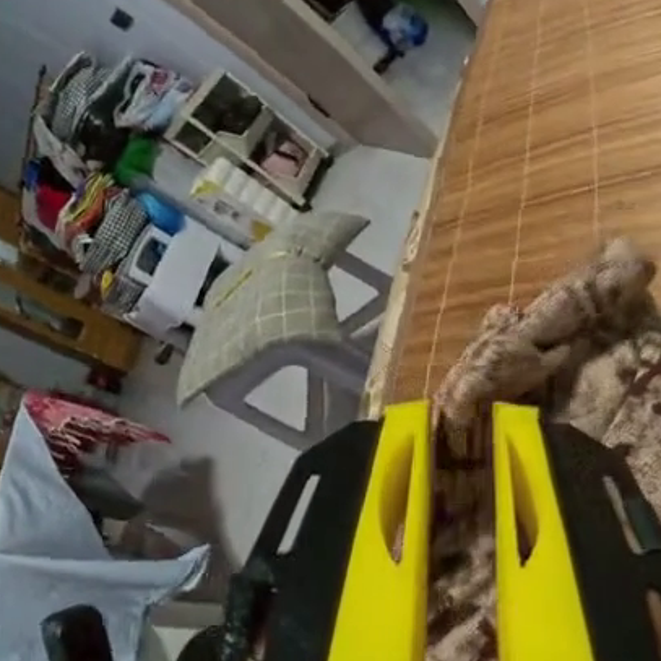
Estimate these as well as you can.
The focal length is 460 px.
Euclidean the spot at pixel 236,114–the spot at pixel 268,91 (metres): 0.2
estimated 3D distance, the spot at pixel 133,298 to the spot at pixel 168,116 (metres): 0.9
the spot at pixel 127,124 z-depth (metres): 2.2
